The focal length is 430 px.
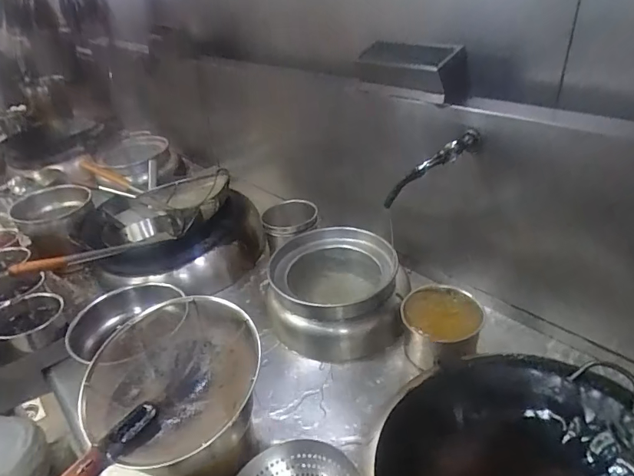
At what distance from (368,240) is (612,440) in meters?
0.662

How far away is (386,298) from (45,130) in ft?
6.383

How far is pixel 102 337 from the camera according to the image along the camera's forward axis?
0.870 metres

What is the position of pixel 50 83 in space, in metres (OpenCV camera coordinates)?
(-1.282, -0.743, 2.087)

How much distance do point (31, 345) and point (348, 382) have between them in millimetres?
692

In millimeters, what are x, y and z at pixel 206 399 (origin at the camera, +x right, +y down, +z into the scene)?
(-181, 266, 715)

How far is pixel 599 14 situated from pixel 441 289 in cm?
67.7

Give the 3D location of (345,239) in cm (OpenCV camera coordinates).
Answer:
(7.6, 0.5, 117.5)

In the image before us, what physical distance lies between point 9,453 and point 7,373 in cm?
26.0

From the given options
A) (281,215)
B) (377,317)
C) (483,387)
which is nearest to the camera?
(483,387)

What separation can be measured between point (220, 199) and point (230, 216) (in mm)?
74

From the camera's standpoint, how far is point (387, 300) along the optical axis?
3.274ft

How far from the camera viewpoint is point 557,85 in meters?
1.030

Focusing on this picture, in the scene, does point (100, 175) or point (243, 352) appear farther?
point (100, 175)

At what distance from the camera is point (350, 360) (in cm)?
102.3

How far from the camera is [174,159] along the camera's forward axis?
1919mm

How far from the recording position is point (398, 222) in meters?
1.355

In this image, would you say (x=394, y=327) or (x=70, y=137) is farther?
(x=70, y=137)

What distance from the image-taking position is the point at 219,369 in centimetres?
76.2

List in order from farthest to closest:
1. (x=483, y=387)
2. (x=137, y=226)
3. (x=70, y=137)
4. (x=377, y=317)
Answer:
(x=70, y=137) → (x=137, y=226) → (x=377, y=317) → (x=483, y=387)

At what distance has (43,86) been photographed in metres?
2.033

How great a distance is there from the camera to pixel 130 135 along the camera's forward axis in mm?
2142
